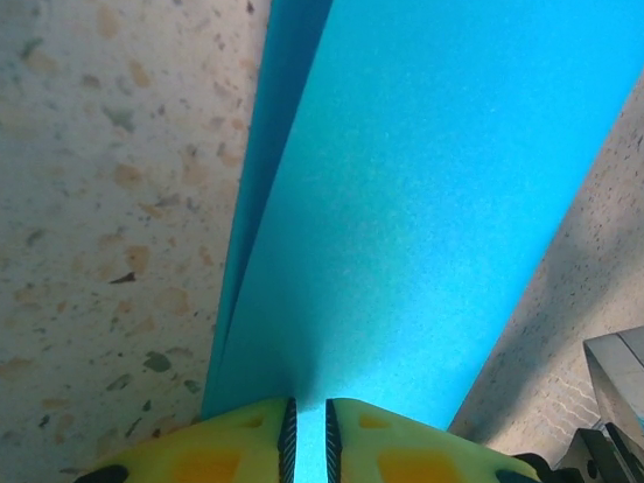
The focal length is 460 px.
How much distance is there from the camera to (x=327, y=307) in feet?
0.30

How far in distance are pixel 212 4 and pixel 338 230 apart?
0.143 feet

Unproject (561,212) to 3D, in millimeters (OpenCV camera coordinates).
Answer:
(80, -10, 154)

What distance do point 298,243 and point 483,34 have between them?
0.06m

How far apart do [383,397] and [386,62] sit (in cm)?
8.5

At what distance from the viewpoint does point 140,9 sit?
0.05m

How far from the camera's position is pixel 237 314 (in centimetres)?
7.4

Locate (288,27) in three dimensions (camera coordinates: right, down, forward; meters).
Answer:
(-0.004, -0.028, 0.060)

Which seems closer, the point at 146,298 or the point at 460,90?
the point at 146,298

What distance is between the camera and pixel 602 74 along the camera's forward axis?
0.430 feet

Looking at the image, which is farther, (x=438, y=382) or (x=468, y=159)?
(x=438, y=382)

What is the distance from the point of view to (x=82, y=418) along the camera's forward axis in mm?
62

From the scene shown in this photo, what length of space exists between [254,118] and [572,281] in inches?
7.11

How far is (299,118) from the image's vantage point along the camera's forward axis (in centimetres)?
6.9

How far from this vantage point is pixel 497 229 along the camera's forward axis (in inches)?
5.01

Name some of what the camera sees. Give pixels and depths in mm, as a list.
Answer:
- speckled table [72,207]: 51 mm

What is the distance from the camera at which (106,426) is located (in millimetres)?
66
